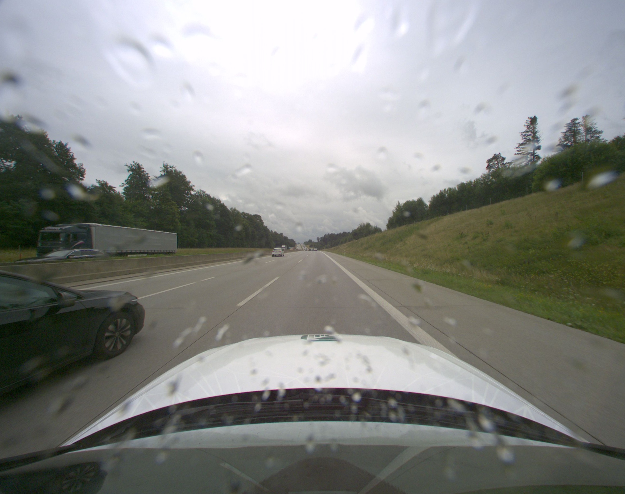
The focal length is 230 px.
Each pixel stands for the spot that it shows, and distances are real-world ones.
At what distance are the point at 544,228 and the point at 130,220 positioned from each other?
7506 cm

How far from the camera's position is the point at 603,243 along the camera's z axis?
998 cm

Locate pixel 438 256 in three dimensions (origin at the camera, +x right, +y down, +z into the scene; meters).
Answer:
(10.08, 0.88, 19.31)

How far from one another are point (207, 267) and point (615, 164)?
41.0 meters

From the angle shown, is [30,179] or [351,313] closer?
[351,313]

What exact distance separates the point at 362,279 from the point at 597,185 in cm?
2148

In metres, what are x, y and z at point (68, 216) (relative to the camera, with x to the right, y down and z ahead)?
(-43.08, -5.03, 40.57)

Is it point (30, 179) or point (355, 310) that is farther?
point (30, 179)

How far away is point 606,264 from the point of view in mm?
8362

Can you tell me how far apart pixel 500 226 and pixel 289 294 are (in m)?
20.6

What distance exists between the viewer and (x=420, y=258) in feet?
72.1

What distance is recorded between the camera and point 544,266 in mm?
9980

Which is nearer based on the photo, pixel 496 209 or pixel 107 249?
pixel 107 249

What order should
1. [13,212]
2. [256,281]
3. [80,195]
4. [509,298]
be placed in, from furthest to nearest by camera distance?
[80,195], [13,212], [256,281], [509,298]

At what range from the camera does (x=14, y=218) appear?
3449 centimetres

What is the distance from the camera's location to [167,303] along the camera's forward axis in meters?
6.46

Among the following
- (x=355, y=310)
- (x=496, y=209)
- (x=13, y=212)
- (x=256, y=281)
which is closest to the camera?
(x=355, y=310)

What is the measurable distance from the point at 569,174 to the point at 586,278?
29110 millimetres

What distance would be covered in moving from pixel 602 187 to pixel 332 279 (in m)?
21.8

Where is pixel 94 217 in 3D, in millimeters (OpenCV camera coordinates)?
(-46408, -5868, 48848)

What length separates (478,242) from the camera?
18.2 m

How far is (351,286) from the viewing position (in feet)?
29.5

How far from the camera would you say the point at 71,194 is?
40215 millimetres
